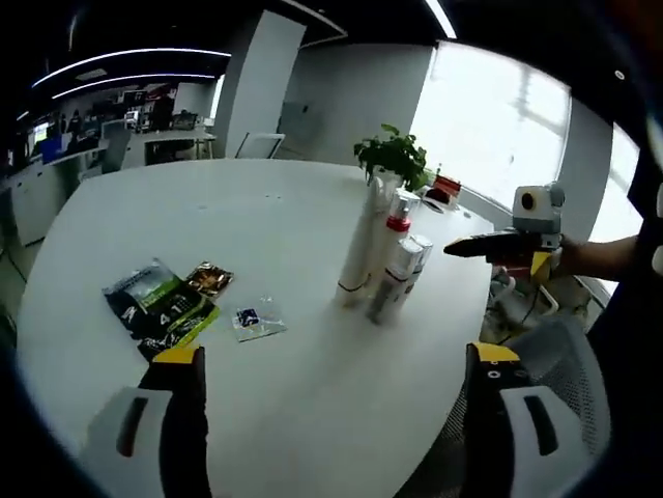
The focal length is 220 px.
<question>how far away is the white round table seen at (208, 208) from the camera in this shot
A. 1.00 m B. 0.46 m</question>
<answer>B</answer>
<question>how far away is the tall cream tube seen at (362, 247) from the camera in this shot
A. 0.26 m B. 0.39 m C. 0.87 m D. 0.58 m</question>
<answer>A</answer>
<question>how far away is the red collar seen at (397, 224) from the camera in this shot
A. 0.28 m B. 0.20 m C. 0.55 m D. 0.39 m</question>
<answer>A</answer>
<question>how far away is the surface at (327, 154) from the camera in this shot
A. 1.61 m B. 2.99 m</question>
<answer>B</answer>
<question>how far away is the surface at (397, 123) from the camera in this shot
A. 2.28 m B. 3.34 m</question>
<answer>A</answer>
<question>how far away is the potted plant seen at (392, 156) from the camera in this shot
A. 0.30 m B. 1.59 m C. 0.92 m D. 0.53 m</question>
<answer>C</answer>
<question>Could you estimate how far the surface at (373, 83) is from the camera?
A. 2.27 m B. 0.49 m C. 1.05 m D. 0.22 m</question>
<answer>A</answer>
